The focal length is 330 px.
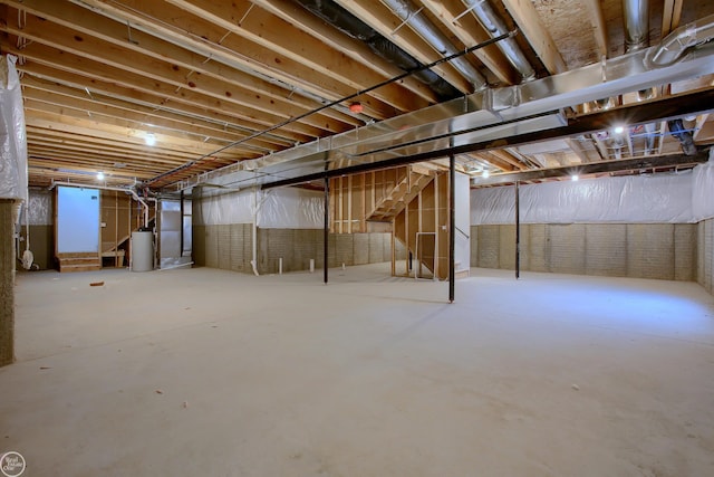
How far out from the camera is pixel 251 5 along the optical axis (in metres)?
2.31

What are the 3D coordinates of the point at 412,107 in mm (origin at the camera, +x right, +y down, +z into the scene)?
(620, -1467, 3672)

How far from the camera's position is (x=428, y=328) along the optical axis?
340cm

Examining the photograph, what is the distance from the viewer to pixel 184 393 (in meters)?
2.04

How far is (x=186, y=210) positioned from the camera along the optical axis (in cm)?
991

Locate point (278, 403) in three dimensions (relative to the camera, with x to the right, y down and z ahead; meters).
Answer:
(-0.46, 0.97, 1.91)

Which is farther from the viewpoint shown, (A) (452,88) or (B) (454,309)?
(B) (454,309)

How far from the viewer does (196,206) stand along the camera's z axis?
10.2 meters

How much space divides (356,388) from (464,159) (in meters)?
5.08

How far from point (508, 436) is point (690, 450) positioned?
806mm

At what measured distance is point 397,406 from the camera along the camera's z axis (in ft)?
6.21

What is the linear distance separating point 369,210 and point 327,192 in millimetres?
1164

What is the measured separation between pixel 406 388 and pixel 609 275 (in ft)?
25.3

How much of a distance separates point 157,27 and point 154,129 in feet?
8.14

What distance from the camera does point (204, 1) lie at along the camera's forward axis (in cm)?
213

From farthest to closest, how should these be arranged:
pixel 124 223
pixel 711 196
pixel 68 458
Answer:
pixel 124 223 → pixel 711 196 → pixel 68 458

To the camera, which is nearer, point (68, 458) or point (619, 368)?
point (68, 458)

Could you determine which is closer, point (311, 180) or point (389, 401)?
point (389, 401)

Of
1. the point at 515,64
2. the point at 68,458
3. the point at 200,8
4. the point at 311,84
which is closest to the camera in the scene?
the point at 68,458

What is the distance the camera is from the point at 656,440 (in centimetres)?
159

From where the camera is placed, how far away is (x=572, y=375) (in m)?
2.30

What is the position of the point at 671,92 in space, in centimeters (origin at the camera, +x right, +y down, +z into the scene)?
(302, -140, 314)

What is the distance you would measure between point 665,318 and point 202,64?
18.5 feet
